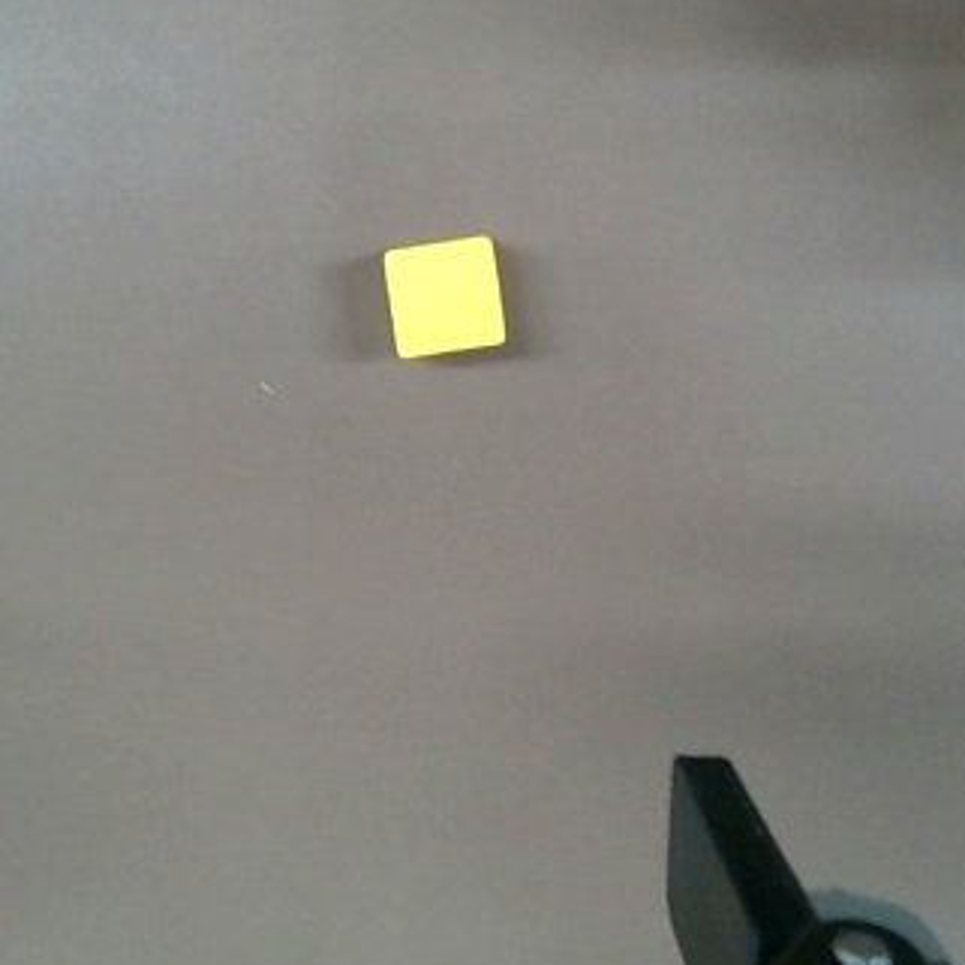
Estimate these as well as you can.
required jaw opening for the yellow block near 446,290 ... 4.9 centimetres
